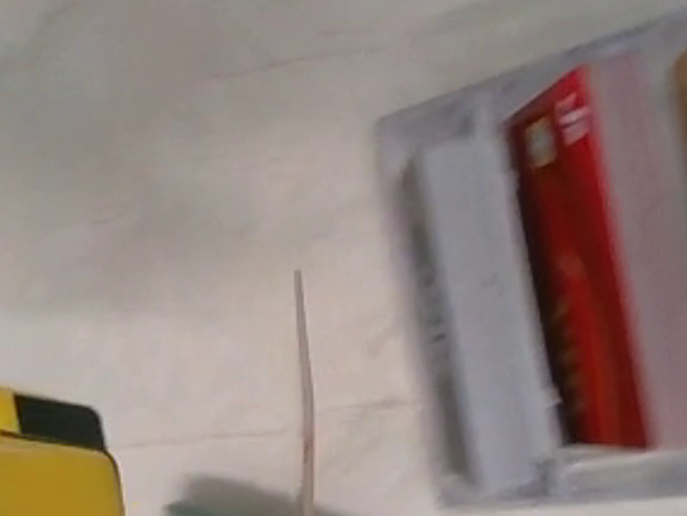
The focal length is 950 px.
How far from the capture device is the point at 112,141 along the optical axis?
1.110 feet

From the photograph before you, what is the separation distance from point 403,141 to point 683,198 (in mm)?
95

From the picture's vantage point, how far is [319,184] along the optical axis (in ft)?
1.00

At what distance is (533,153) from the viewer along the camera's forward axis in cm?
23.9

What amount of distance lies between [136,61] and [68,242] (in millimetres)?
69

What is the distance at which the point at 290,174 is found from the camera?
310mm

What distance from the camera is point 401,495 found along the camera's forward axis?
0.29 meters

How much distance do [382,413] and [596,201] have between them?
0.11 m

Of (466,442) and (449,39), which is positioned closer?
(466,442)

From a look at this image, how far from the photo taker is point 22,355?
1.153ft

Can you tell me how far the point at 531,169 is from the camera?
0.24 meters

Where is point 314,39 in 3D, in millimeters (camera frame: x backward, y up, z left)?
(-308, 69, 10)

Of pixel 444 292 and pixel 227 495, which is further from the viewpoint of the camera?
pixel 227 495

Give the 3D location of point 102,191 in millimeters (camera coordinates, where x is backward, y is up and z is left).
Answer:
(-339, 23, 87)

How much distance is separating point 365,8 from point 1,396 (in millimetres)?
162

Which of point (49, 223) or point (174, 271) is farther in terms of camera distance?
point (49, 223)

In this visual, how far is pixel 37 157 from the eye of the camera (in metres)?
0.35

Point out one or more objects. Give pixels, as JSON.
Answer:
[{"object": "single card", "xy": [307, 454]}]
